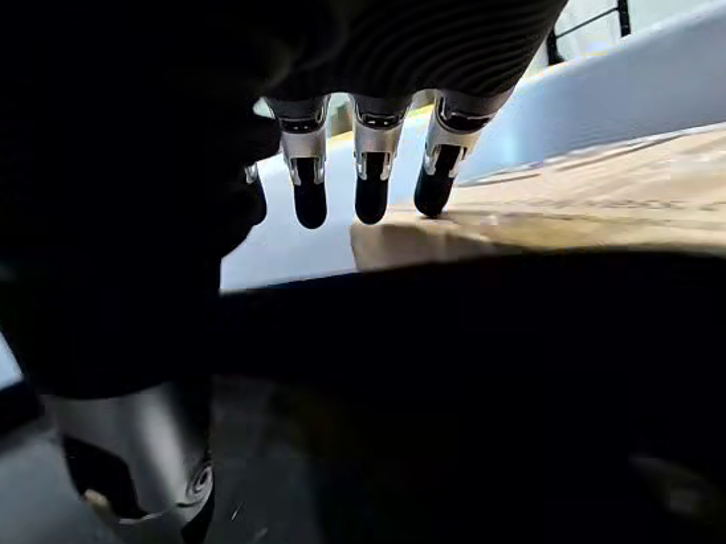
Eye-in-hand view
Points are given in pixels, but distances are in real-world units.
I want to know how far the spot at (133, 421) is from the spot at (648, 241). About 3.7 inches
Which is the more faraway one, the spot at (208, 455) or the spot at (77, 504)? The spot at (77, 504)
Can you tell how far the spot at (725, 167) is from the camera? About 4.6 inches
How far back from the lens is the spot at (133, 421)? About 2.5 inches
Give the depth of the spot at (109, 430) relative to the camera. About 2.5 inches
